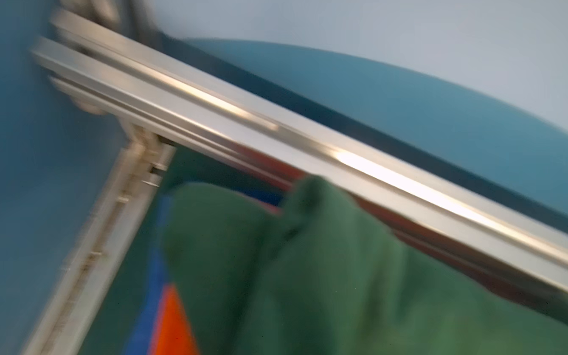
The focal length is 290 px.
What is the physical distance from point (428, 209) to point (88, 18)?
21.4cm

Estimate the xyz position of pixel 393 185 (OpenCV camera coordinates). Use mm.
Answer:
(61, 5, 172)

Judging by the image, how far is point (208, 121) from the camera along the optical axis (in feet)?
0.510

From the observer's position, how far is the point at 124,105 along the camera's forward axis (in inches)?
5.94

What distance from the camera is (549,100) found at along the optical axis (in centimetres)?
14.6

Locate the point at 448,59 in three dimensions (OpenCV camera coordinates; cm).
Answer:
(7.2, -4.9, 14.1)

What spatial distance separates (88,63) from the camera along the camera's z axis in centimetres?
14.1

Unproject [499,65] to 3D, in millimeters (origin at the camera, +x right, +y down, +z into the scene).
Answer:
(90, -43, 136)

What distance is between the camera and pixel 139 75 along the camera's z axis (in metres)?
0.147

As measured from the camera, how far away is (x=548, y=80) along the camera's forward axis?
137 mm

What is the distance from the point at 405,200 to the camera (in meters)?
0.176

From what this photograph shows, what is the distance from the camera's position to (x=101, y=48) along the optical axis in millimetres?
143

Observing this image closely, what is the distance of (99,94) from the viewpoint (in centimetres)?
14.8
